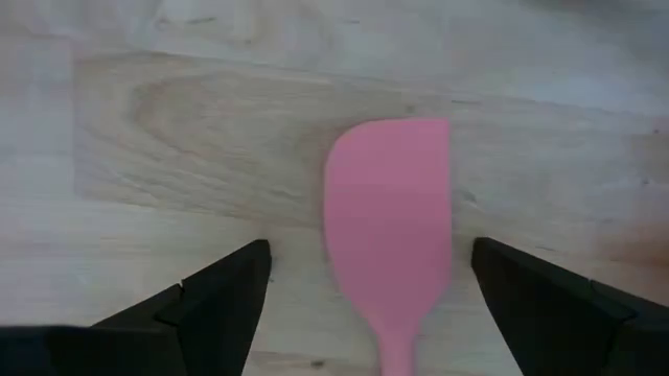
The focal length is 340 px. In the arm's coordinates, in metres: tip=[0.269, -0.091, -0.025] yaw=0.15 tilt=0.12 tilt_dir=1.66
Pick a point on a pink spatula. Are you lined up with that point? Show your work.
Pink spatula: pixel (387, 226)
Where the gripper would land: (368, 250)
Error right in the image: about 0.004 m
Error up in the image: about 0.013 m
Image right, in the arm's axes = (cos(yaw), sin(yaw)) = (cos(0.15), sin(0.15)) = (0.989, 0.149)
Image up, in the arm's axes = (-sin(yaw), cos(yaw)) = (-0.149, 0.989)
Move = error right * image right + error up * image up = 0.004 * (0.989, 0.149) + 0.013 * (-0.149, 0.989) = (0.002, 0.013) m
Target = tip + move = (0.269, -0.091) + (0.002, 0.013) = (0.271, -0.078) m
Length of the move = sqrt(0.002^2 + 0.013^2) = 0.013 m
Lined up (within 0.02 m)? 0.013 < 0.02, so yes
